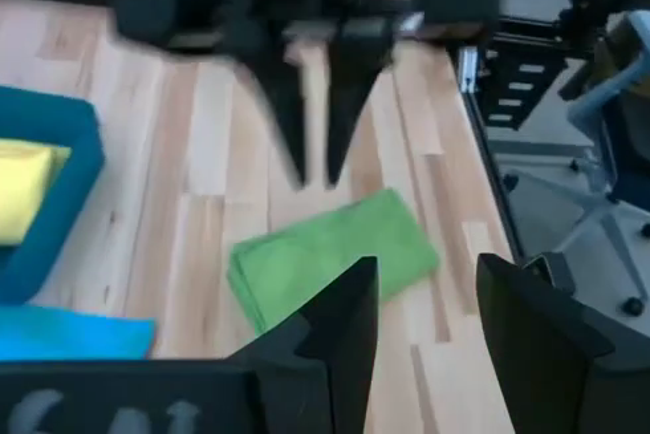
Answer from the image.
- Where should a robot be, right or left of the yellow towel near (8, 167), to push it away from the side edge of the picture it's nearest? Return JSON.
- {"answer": "left"}
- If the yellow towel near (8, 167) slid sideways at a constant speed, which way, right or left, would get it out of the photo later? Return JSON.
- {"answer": "right"}
